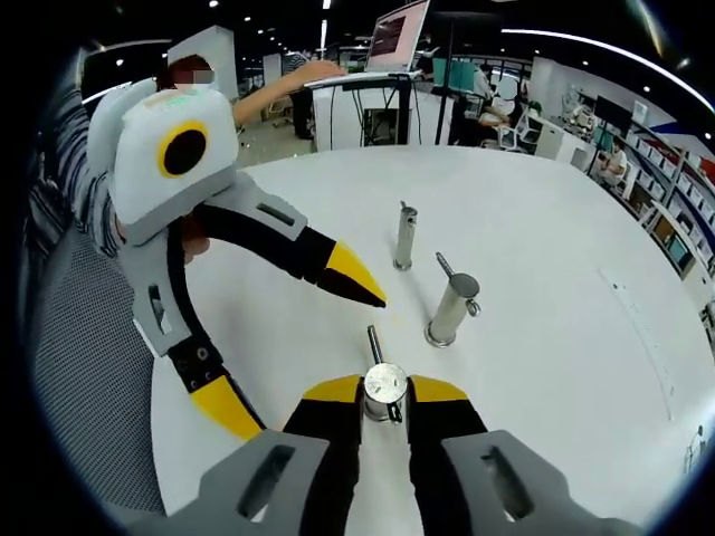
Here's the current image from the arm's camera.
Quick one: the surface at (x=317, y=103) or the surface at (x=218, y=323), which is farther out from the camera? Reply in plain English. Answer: Comparing the surface at (x=218, y=323) with the surface at (x=317, y=103), the object at greater depth is the surface at (x=317, y=103).
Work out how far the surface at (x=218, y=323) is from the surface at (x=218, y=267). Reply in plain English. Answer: Taking depth into account, the surface at (x=218, y=323) and the surface at (x=218, y=267) are 3.0 in apart.
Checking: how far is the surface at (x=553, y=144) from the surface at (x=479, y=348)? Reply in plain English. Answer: The surface at (x=479, y=348) lies at a distance from the surface at (x=553, y=144) of about 132.8 in.
